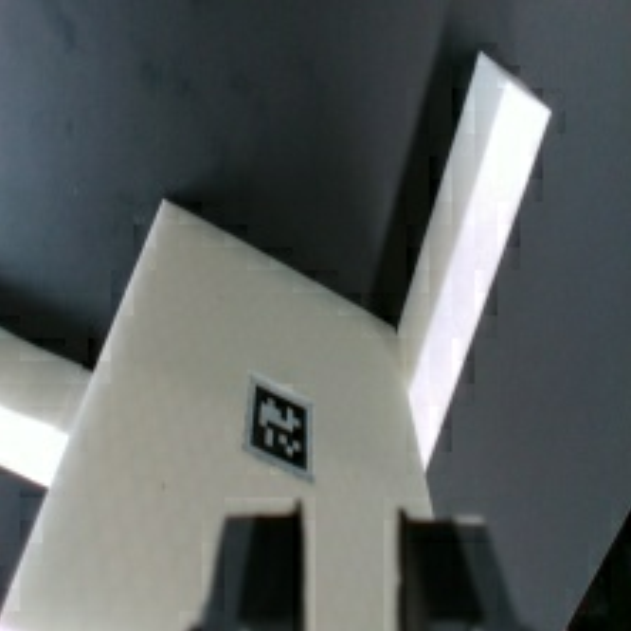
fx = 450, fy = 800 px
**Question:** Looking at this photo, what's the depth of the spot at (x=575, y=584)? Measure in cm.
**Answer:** 29.0 cm.

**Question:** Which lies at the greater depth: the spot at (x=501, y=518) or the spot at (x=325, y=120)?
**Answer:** The spot at (x=501, y=518).

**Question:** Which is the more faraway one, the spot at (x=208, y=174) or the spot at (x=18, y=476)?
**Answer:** The spot at (x=18, y=476).

